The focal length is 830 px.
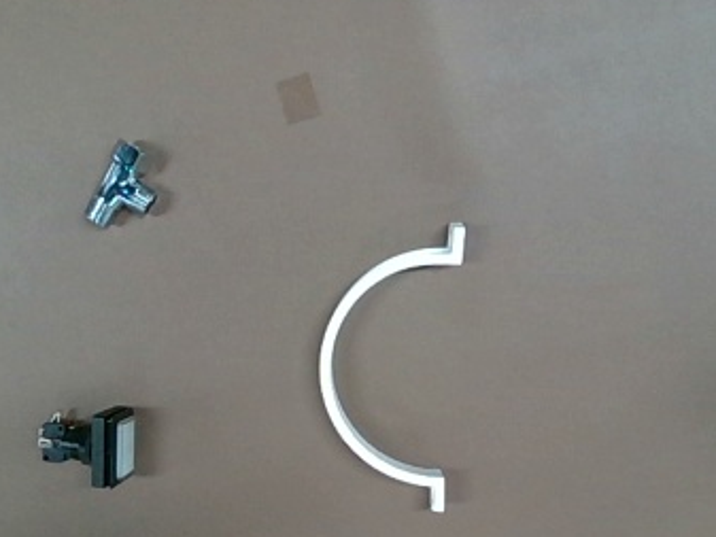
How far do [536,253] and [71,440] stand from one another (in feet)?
1.127

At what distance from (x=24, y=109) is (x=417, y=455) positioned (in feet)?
1.178

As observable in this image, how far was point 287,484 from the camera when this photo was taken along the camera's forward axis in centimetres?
57.6

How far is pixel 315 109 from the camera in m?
0.565

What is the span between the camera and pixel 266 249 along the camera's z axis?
570 millimetres

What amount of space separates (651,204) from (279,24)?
28.0 cm

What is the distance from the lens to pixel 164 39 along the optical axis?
0.560 meters

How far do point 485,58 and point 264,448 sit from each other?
1.013 ft

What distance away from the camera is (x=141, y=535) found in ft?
1.891

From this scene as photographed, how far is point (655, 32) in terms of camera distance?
560mm

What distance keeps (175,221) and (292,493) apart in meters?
0.207

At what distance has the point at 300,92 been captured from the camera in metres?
0.565

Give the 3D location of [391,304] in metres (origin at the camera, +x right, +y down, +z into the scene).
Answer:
(0.023, 0.026, 0.571)

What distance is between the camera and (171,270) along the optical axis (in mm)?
571

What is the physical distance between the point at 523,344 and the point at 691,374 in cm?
12.1

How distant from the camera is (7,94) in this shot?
56.0 centimetres

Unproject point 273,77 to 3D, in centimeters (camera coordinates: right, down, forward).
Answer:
(-5.7, -12.8, 56.4)

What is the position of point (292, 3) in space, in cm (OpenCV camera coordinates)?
(-4.4, -17.6, 55.9)
